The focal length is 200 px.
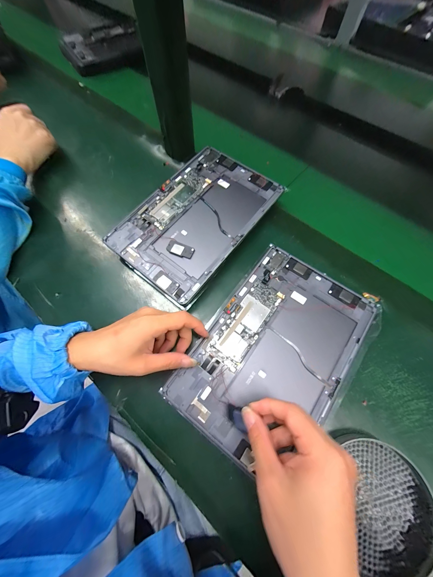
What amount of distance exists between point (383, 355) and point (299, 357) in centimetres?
11.6

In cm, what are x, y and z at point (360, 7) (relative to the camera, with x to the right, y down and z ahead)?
(38.5, -75.0, 54.5)

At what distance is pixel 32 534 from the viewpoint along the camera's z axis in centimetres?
17.2

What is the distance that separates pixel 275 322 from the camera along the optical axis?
276mm

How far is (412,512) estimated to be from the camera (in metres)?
0.209

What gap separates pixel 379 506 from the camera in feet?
0.697

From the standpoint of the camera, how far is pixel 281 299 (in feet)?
0.941

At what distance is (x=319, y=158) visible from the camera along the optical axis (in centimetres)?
70.1

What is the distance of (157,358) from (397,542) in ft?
0.983

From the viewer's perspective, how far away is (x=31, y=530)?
172mm

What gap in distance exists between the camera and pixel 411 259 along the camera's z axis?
0.439 m

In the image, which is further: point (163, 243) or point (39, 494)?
point (163, 243)

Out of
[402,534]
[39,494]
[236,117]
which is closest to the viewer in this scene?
[39,494]

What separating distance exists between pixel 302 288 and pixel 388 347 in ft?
0.448

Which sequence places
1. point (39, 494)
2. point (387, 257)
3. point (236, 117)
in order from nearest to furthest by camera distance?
point (39, 494)
point (387, 257)
point (236, 117)

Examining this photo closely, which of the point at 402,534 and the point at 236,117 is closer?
the point at 402,534

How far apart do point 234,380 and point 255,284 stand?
130mm

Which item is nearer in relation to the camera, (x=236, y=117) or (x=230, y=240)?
(x=230, y=240)

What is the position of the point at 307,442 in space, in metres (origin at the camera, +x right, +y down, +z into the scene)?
(0.067, 0.115, 0.152)

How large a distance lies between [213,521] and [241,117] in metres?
0.912

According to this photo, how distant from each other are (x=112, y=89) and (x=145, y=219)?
64.6 cm

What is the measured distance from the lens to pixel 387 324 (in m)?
0.286

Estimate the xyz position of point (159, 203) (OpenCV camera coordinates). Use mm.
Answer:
(-93, -137, 331)
